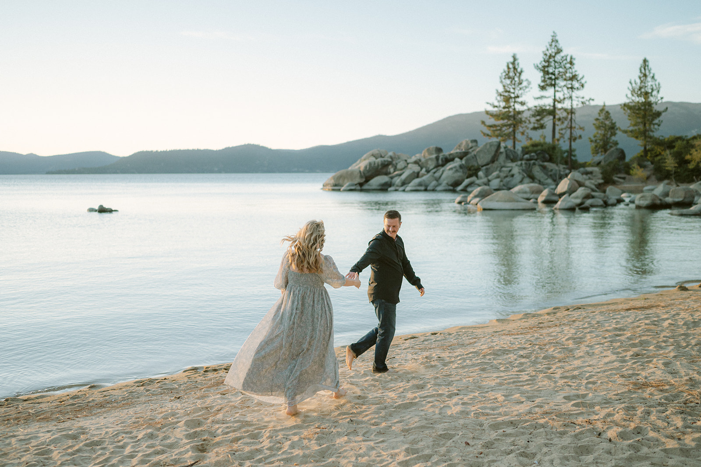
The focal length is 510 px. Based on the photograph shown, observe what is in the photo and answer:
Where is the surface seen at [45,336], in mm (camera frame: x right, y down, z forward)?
(-5057, 1709, 8484)

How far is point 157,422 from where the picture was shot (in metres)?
4.66

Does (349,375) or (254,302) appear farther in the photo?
(254,302)

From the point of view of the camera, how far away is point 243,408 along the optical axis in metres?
4.94

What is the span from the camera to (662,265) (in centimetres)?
1469

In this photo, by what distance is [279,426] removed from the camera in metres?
4.38

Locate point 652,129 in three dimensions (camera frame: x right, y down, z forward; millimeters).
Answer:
(35479, -12264, 60125)

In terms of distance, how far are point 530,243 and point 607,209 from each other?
66.7 feet

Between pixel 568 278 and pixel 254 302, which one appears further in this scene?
pixel 568 278

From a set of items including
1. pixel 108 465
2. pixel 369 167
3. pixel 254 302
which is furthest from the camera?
pixel 369 167

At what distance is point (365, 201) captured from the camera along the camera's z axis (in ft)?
160

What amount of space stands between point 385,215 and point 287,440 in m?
2.43

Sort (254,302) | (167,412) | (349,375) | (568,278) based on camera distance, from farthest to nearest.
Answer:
(568,278) → (254,302) → (349,375) → (167,412)

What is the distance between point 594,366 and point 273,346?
3.60m

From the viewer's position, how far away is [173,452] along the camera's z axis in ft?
13.1

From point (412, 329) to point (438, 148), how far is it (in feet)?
208

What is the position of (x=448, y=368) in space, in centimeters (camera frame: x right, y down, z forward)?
(115, 158, 599)

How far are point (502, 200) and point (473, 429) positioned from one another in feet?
121

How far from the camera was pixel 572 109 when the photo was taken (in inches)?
2432

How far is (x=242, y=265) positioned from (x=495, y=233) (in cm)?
1297

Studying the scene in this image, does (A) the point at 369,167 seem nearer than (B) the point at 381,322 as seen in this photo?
No

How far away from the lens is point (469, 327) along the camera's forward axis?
28.2 feet

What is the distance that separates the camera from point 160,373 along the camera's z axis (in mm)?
6855
